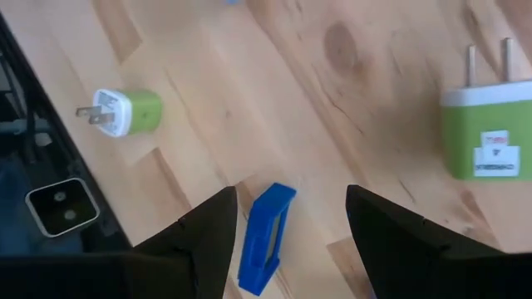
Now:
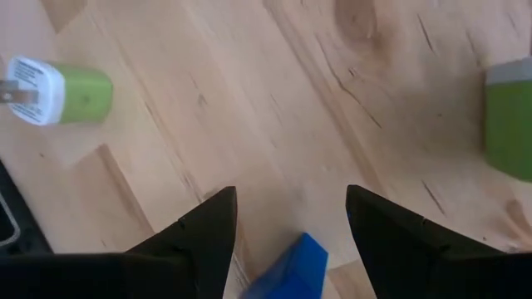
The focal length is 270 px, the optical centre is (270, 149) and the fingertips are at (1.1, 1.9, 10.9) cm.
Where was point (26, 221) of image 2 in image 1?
[103, 205]
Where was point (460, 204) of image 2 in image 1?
[426, 194]
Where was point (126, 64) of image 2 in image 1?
[171, 86]
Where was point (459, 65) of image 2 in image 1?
[421, 87]
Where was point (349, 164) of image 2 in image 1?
[340, 162]
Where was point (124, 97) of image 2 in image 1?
[170, 111]
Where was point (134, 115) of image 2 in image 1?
[178, 124]
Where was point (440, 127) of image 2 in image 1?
[409, 134]
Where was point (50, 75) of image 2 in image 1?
[122, 101]
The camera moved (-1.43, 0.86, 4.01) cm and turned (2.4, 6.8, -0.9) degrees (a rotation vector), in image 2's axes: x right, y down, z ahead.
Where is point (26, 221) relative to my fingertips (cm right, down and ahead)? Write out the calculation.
In image 1: (103, 205)
Lens distortion: small
Without the rotation = (103, 205) rotated by (-2.4, -6.8, 0.9) degrees = (52, 219)
Disparity in x = 52 - 26 = 26 px
Pixels from centre = 52 - 270 = -218 px
Depth = (focal length * move right - pixels from centre * move ahead) / disparity = (270 * (-1.43) - (-218) * 4.01) / 26 = (-386.1 - (-874.18)) / 26 = 488.08 / 26 = 18.8 cm
Right of the camera ~ -17.3 cm
Down from the camera ~ 5.1 cm
From the fingertips = (right, down, depth) - fingertips = (-17.3, 5.1, 18.8) - (1.1, 1.9, 10.9) = (-18.4, 3.2, 7.9) cm
Between the fingers? no
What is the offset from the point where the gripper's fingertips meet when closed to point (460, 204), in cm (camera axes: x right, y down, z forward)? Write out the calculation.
In image 1: (426, 194)
Lens distortion: small
Without the rotation = (426, 194) rotated by (-2.4, -6.8, 0.9) degrees = (386, 205)
Disparity in x = 386 - 460 = -74 px
Pixels from centre = 386 - 270 = 116 px
Depth = (focal length * move right - pixels from centre * move ahead) / disparity = (270 * (-1.43) - 116 * 4.01) / (-74) = (-386.1 - 465.16) / (-74) = -851.26 / (-74) = 11.5 cm
Right of the camera = (x - centre x) * depth / focal length = (460 - 270) * 11.5 / 270 = 8.1 cm
Down from the camera = (y - centre y) * depth / focal length = (204 - 149) * 11.5 / 270 = 2.3 cm
From the fingertips = (right, down, depth) - fingertips = (8.1, 2.3, 11.5) - (1.1, 1.9, 10.9) = (7.0, 0.4, 0.6) cm
Between the fingers? no
